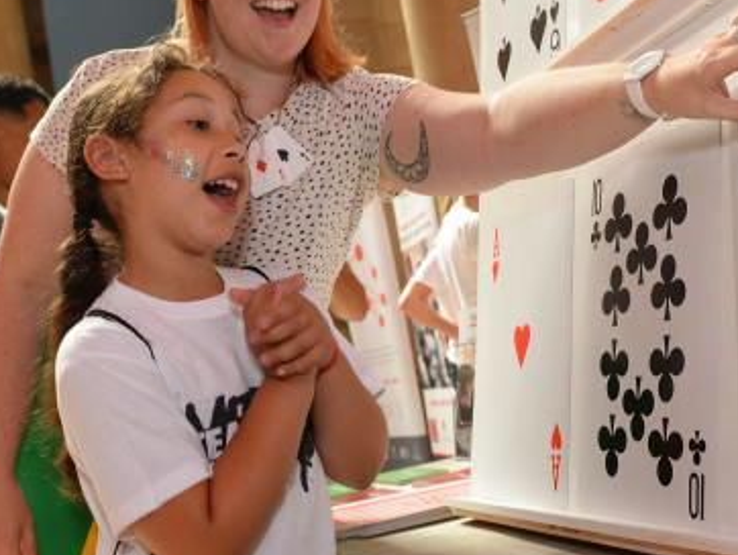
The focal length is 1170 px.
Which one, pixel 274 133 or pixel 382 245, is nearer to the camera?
pixel 274 133

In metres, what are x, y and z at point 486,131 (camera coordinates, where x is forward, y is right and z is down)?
(1.65, 0.17, -0.21)

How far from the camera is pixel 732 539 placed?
1196 millimetres

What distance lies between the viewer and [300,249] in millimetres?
1772

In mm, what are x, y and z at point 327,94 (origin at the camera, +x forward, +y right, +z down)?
(1812, -64, -282)

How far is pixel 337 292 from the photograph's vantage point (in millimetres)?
2686

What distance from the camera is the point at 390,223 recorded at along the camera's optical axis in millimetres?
9123

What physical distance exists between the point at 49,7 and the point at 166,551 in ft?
29.6

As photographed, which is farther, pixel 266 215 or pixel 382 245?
pixel 382 245

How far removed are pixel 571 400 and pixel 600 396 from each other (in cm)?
10

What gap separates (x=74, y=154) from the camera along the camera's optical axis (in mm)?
1537

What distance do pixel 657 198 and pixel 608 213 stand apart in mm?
139

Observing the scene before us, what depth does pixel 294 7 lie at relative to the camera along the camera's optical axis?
1.76 meters

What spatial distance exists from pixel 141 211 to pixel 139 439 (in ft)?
0.97

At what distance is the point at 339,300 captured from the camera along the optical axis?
2.71 m

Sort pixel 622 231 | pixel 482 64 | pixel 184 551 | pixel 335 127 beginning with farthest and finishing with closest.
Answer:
pixel 482 64 > pixel 335 127 > pixel 622 231 > pixel 184 551

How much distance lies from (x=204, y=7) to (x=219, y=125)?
18.9 inches

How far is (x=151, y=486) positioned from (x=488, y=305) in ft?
2.90

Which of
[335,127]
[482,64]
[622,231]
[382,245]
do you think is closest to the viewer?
[622,231]

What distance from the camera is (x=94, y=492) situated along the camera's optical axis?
1.39m

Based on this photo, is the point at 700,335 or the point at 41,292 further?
the point at 41,292

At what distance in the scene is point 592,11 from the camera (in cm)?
171

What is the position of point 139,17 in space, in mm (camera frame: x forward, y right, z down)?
(9917, -1907, -2174)
